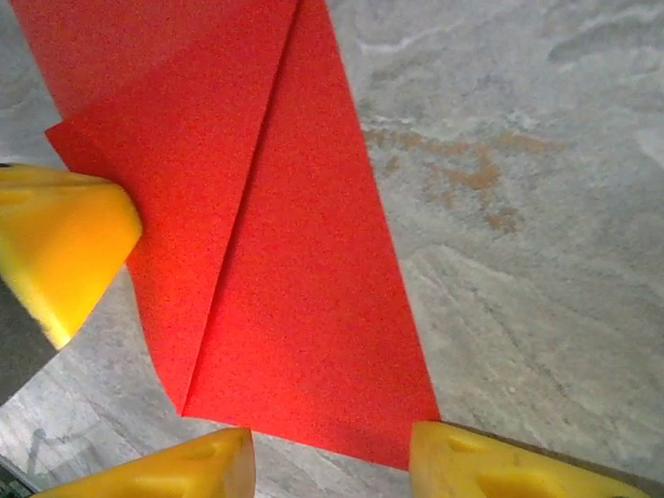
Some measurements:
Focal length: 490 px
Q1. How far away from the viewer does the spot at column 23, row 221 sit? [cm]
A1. Estimated at 10.3 centimeters.

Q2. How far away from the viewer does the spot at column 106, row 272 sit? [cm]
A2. Estimated at 12.2 centimeters.

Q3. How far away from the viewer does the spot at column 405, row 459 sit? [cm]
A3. Estimated at 10.0 centimeters.

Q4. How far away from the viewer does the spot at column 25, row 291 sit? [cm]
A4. Estimated at 10.4 centimeters.

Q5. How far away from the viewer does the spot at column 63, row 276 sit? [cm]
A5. Estimated at 11.0 centimeters.

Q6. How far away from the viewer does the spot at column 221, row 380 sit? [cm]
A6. Estimated at 13.7 centimeters.

